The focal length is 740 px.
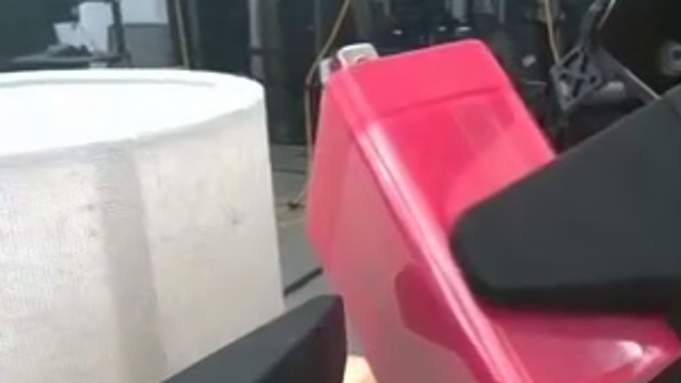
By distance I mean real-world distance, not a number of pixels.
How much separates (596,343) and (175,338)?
0.476ft

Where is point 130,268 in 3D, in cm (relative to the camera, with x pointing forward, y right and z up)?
(19.9, -5.1, -2.0)

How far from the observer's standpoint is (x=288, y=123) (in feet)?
17.021

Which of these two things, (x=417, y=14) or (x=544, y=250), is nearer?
(x=544, y=250)

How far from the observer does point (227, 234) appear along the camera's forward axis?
223mm

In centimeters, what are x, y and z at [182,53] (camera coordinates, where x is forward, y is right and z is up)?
(530.3, -103.6, 93.7)

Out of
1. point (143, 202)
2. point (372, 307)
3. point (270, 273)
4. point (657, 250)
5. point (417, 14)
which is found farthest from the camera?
point (417, 14)

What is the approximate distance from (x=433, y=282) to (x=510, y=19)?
450.0 cm

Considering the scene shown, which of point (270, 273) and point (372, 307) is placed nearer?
point (372, 307)

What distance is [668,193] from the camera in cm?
9.1

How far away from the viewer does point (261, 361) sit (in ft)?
0.273

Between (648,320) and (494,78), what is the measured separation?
0.136 feet

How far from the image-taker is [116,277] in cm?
19.7

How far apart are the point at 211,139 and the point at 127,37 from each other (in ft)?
16.460

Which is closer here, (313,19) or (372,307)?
(372,307)

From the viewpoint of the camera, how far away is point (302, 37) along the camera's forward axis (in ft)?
16.331

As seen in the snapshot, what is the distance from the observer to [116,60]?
492.4 cm

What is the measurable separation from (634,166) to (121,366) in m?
0.152

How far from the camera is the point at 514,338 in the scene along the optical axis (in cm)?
8.9

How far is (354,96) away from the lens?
0.102m

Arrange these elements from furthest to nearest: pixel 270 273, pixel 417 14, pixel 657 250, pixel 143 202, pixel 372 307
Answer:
1. pixel 417 14
2. pixel 270 273
3. pixel 143 202
4. pixel 372 307
5. pixel 657 250

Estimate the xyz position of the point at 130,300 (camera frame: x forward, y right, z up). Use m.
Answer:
(0.201, -0.052, -0.028)

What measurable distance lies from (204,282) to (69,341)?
38mm
